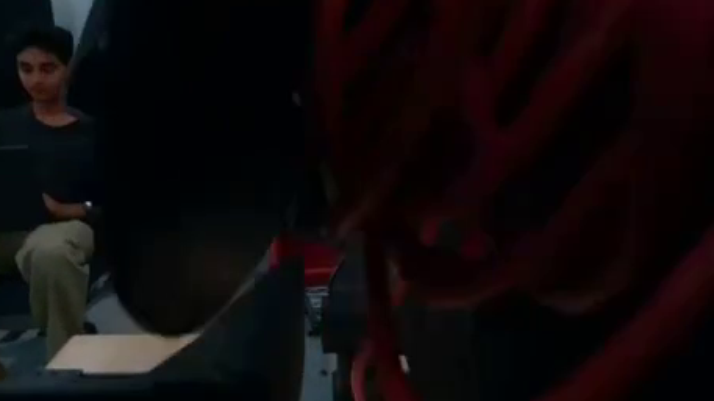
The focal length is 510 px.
* **estimated depth of pixel (311,351):** 22.9 inches
* **greater camera distance (pixel (83,345), pixel (66,264)):** pixel (66,264)
* **direct distance pixel (66,264)–pixel (311,351):** 38.3 inches
* **pixel (338,367) distance from lens:** 20.2 inches
* **straight-line distance pixel (119,375) to pixel (338,367):** 10.6 inches
* **depth to pixel (272,319):** 2.9 inches
* **pixel (119,375) camera distance:** 22.6 inches
